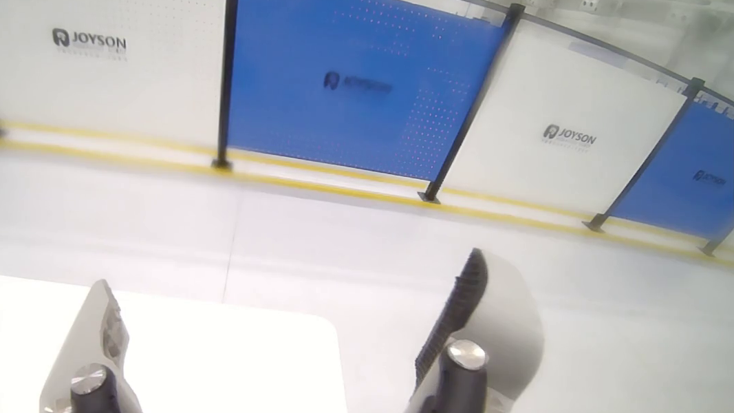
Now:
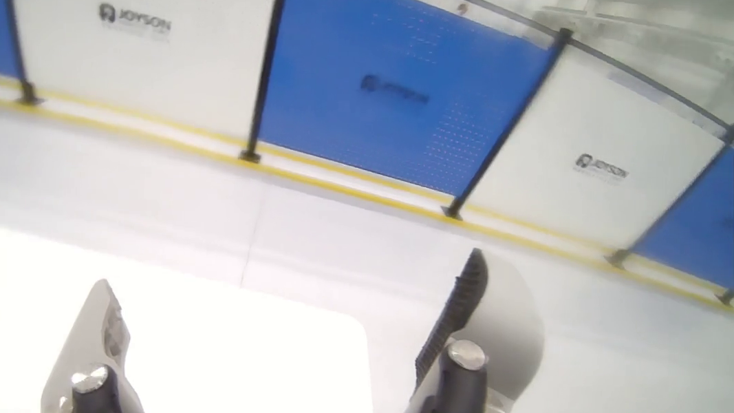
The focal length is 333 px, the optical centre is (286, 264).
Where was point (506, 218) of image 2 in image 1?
[483, 197]
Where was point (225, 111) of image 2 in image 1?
[192, 123]
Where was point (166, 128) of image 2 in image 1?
[135, 146]
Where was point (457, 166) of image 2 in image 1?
[428, 152]
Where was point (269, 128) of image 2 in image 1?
[237, 134]
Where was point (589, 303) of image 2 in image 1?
[573, 270]
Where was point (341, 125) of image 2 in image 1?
[310, 124]
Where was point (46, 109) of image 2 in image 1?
[12, 141]
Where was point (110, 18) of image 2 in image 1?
[64, 42]
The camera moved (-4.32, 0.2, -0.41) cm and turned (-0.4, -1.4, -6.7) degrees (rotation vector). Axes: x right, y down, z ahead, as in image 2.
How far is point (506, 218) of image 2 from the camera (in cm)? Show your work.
In image 1: (483, 197)
Lens distortion: small
Corrected for the turn = (483, 197) rotated by (0.4, 1.4, 6.7) degrees = (501, 218)
Disparity in x = 501 − 506 = -5 px, too small to triangulate
Depth ≈ 234.9 cm
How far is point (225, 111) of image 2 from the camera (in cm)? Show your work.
In image 1: (192, 123)
Lens distortion: small
Corrected for the turn = (192, 123) rotated by (0.4, 1.4, 6.7) degrees = (218, 112)
Disparity in x = 218 − 225 = -7 px, too small to triangulate
Depth ≈ 207.0 cm
